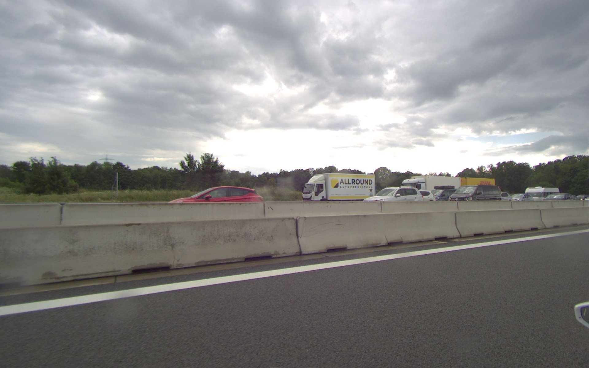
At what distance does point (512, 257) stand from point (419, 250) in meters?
1.90

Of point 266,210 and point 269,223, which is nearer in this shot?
point 269,223

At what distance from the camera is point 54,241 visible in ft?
15.2

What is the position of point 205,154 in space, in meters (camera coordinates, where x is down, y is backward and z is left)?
(-5.70, -56.53, 17.18)

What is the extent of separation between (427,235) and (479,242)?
131 cm

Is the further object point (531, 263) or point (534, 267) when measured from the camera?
point (531, 263)

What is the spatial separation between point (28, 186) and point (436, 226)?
178 ft

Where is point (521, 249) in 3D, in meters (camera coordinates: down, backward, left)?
(1.51, -7.45, -5.53)

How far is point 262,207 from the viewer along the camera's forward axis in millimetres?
11249

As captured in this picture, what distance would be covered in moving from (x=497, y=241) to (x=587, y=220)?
11.4 m

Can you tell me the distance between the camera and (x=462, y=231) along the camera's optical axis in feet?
32.4

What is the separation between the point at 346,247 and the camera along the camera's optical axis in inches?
292

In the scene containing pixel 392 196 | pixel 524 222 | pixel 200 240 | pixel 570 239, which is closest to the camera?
pixel 200 240

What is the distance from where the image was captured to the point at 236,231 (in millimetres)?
6175

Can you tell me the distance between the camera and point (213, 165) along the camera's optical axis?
184 ft

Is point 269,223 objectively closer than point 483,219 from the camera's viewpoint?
Yes

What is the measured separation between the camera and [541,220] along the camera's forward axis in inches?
509

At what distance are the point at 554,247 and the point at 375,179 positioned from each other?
977 inches

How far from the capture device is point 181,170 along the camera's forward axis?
56.2m

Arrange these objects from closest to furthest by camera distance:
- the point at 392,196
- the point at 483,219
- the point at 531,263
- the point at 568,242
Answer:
the point at 531,263 < the point at 568,242 < the point at 483,219 < the point at 392,196

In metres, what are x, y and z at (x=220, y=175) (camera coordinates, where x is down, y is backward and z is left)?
(-1.91, -55.28, 13.98)

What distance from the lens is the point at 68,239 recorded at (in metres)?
4.77

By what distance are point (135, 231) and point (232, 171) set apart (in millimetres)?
57004
